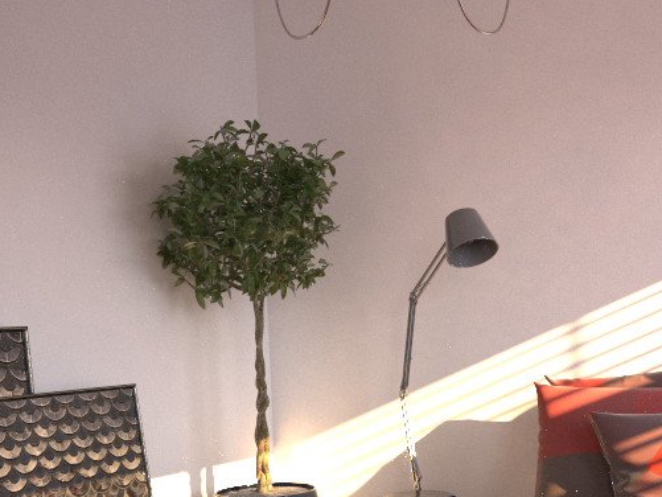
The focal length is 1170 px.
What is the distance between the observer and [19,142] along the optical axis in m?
4.31

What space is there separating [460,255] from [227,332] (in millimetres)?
1333

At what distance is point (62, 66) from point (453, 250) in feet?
5.17

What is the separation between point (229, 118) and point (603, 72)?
1.67 m

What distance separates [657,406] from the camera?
12.8ft

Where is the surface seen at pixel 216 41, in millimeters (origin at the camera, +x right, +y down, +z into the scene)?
(-484, -879, 5281)

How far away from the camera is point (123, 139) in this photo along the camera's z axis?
4.75 m

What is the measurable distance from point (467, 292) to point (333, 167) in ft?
2.48

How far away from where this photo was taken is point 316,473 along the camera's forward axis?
5.27 meters

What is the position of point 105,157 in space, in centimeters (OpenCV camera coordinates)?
(-85, -33, 466)

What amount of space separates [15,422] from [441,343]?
1807 mm

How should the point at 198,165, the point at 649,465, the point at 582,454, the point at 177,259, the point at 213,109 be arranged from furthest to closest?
the point at 213,109 > the point at 177,259 > the point at 198,165 > the point at 582,454 > the point at 649,465

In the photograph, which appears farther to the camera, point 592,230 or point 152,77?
point 152,77

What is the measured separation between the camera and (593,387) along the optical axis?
4065mm

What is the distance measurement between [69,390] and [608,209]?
213 cm

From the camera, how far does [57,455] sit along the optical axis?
4.07 metres

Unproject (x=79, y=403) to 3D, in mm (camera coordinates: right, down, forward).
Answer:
(-881, 551, 4210)

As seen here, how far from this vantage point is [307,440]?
531cm

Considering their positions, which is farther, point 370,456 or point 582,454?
point 370,456

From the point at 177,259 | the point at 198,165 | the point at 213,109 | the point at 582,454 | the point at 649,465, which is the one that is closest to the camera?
the point at 649,465

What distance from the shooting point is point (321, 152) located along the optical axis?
5299 millimetres

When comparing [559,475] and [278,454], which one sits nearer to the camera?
[559,475]

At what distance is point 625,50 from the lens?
14.9 ft
